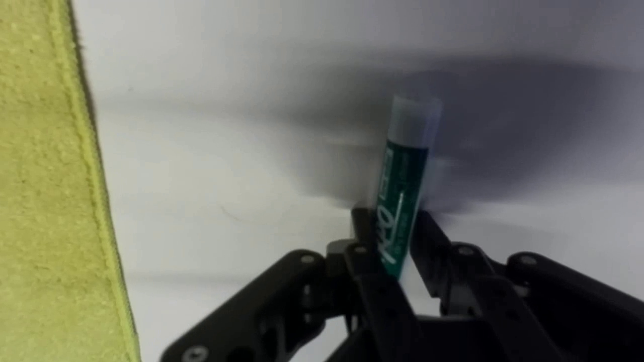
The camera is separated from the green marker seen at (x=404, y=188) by 15.1 centimetres.
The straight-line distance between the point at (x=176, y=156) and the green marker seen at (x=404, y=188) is 10.0 centimetres.
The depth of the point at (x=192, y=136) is 16.0 centimetres.
